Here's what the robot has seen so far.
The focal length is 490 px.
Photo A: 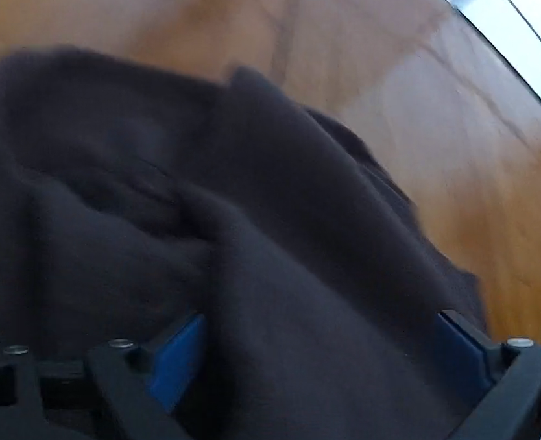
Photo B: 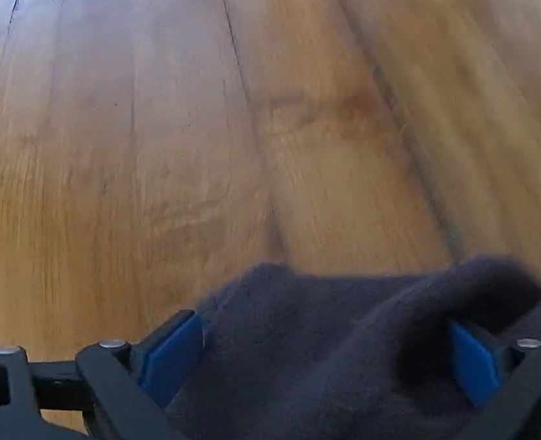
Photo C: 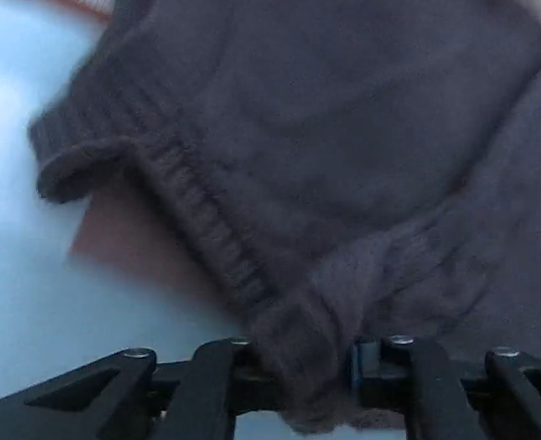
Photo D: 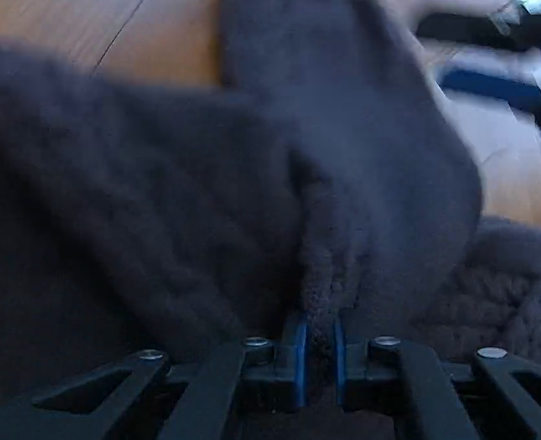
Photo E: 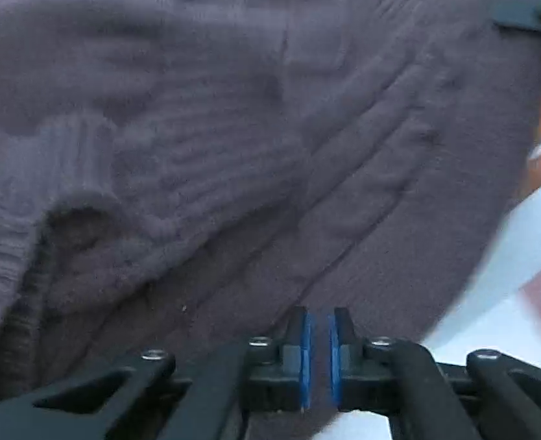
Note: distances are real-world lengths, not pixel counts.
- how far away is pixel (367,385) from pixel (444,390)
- It's about 0.021m.
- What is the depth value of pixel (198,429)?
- Pixel (198,429) sits about 0.071m away.
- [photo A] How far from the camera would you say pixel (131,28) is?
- 0.372m, roughly.
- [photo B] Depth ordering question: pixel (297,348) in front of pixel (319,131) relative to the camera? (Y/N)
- Y
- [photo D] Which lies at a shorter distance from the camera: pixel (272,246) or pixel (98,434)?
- Pixel (98,434), by the look of it.
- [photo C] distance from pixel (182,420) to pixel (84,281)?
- They're about 0.107m apart.
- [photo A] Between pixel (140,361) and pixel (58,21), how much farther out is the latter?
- Roughly 0.227m.
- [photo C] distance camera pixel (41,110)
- 0.180m or so.
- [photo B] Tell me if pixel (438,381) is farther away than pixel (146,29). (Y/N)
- N
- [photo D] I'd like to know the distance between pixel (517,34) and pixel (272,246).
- Roughly 0.120m.
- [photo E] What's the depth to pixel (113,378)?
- It's 0.091m away.
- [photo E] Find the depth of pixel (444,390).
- About 0.078m from the camera.
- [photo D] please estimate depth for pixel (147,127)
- Roughly 0.167m.
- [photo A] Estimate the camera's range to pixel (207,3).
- About 0.454m from the camera.
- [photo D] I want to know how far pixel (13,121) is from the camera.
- 0.143m, roughly.
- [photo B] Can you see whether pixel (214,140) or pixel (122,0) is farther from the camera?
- Pixel (122,0), by depth.
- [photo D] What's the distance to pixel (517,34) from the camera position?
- Somewhere near 0.153m.
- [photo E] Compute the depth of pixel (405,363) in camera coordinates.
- About 0.093m.
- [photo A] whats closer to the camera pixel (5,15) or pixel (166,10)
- Pixel (5,15) is in front.
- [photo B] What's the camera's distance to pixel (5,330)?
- Roughly 0.221m.
